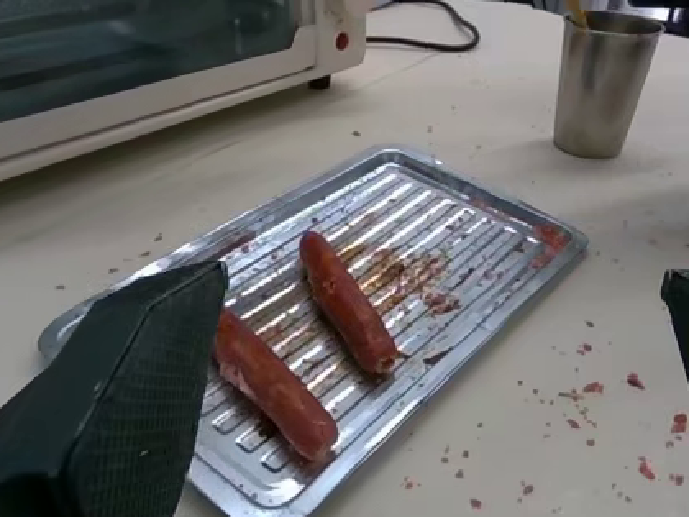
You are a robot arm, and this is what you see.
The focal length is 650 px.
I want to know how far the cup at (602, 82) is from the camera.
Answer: Roughly 392 mm
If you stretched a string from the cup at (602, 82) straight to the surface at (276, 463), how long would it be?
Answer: Roughly 313 mm
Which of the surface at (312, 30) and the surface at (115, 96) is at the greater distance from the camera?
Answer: The surface at (312, 30)
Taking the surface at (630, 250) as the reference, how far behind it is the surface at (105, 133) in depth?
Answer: Roughly 67 mm
